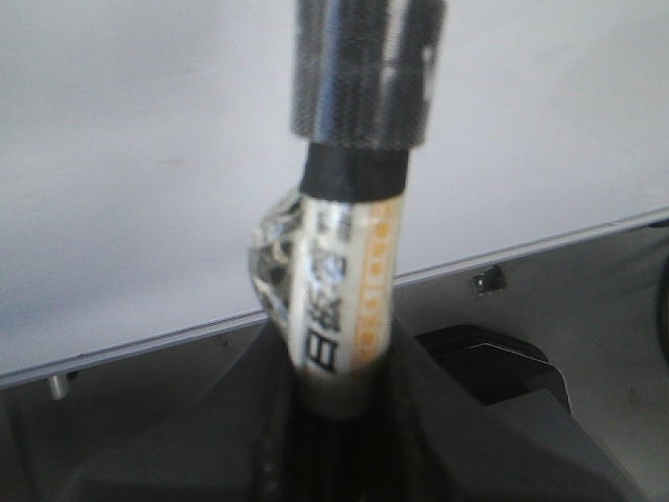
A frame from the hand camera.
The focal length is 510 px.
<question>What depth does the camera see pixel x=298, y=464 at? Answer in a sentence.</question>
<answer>The distance from the camera to pixel x=298, y=464 is 10.0 centimeters.</answer>
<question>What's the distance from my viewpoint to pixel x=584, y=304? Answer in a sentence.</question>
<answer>The distance from the camera to pixel x=584, y=304 comes out to 110.6 centimeters.</answer>
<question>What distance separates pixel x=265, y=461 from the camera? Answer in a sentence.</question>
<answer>The range from the camera to pixel x=265, y=461 is 6.3 centimeters.</answer>
